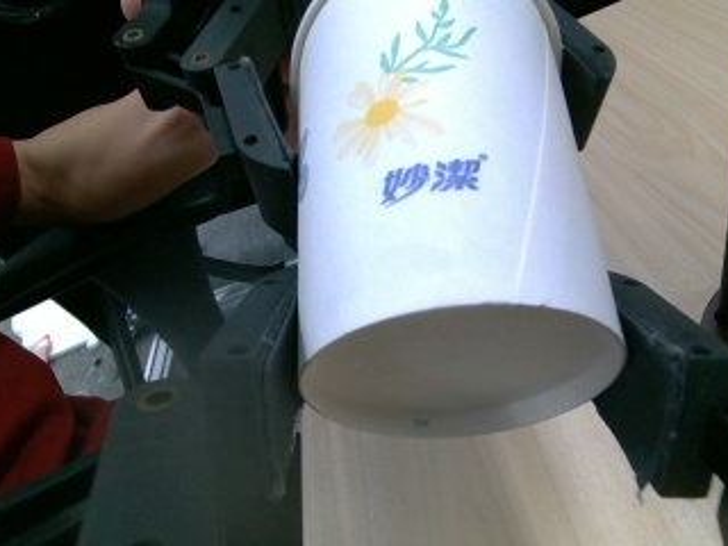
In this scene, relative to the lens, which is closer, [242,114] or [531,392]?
[531,392]

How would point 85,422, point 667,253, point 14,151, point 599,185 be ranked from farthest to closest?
point 14,151 > point 85,422 > point 599,185 > point 667,253

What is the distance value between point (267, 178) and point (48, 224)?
0.41 meters

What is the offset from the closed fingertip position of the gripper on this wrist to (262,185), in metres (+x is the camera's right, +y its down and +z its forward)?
(-0.037, -0.024, -0.009)

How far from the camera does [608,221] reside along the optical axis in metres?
0.27

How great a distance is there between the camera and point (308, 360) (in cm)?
6.6

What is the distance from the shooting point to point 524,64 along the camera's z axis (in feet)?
0.24

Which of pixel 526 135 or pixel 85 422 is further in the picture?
pixel 85 422

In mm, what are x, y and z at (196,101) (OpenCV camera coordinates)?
(-42, -43, 127)

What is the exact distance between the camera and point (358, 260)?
6.3cm

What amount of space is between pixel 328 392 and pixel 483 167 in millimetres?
40

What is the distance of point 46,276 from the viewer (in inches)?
17.58

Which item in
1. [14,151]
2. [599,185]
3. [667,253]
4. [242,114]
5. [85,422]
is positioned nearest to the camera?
[242,114]

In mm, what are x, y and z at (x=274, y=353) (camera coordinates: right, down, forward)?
(-11, 10, 65)

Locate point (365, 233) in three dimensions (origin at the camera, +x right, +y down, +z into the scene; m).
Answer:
(0.000, -0.005, 0.064)

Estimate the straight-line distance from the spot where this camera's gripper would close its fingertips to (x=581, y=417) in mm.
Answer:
126

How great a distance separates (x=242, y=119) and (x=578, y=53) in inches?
3.31

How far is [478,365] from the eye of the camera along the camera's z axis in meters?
0.07

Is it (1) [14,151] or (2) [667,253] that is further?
(1) [14,151]

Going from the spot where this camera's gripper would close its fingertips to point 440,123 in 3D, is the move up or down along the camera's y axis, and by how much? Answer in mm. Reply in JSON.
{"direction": "up", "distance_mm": 27}

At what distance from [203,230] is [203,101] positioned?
1.70 m

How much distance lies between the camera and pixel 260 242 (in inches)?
61.35

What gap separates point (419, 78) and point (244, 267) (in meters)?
1.39

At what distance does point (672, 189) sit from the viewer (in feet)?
0.86

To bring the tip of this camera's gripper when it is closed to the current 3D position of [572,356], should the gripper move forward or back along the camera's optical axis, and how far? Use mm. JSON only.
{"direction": "back", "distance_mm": 43}

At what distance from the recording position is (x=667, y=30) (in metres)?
0.37

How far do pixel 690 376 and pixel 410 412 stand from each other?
0.04m
